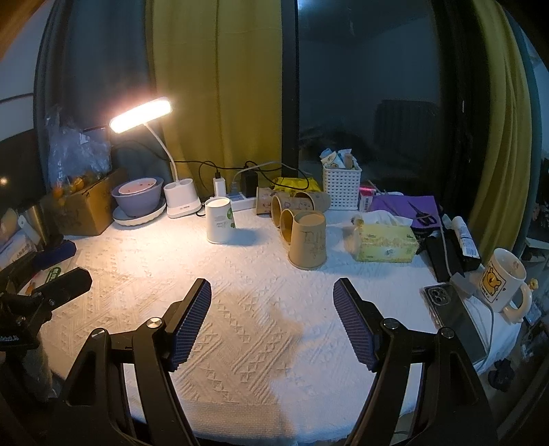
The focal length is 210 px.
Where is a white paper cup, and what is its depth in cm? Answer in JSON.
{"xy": [219, 221], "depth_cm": 42.4}
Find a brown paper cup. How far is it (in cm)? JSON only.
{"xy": [308, 240], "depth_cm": 34.4}
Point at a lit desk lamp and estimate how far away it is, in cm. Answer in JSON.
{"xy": [182, 202], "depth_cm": 57.7}
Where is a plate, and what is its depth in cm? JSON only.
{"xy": [141, 221], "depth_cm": 49.4}
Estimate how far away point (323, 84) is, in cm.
55.7
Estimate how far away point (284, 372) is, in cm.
20.4
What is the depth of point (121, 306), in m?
0.270
